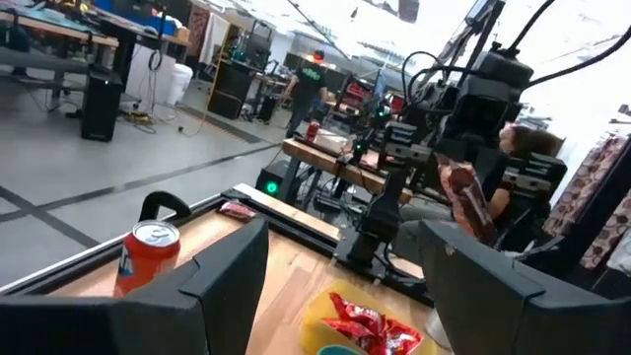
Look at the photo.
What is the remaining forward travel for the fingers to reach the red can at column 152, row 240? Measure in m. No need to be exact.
0.24
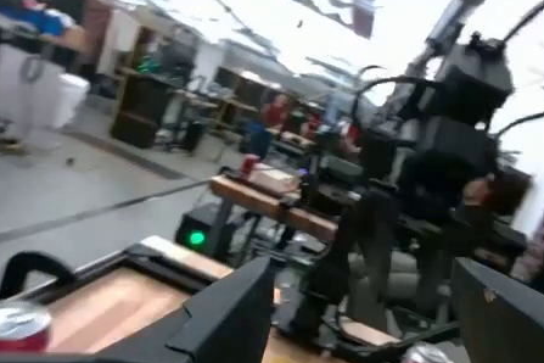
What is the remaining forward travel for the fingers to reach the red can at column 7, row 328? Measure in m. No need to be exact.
0.18
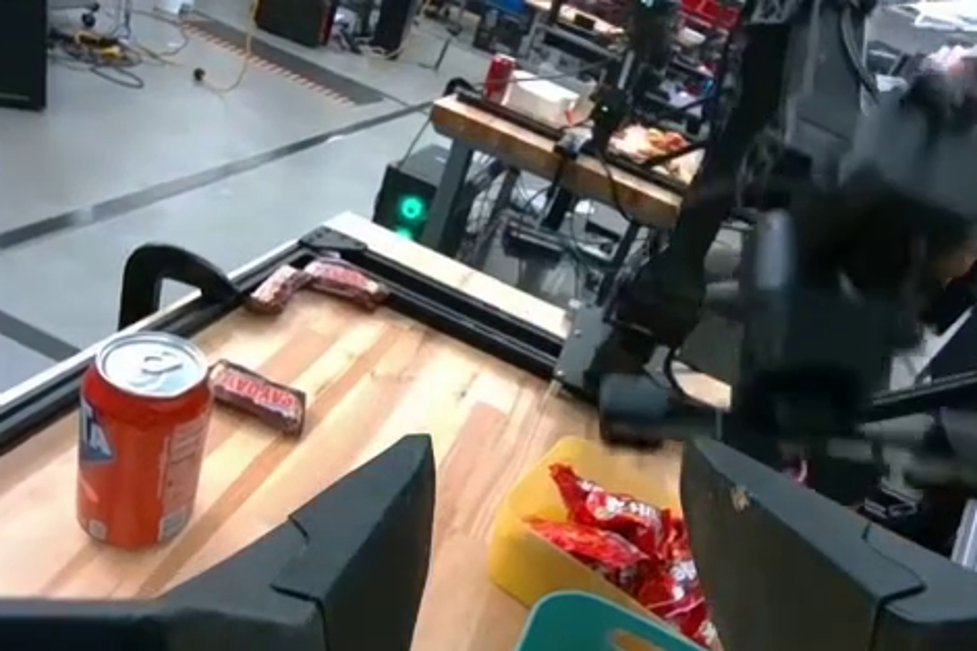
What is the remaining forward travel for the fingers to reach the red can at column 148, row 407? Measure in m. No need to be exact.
0.22
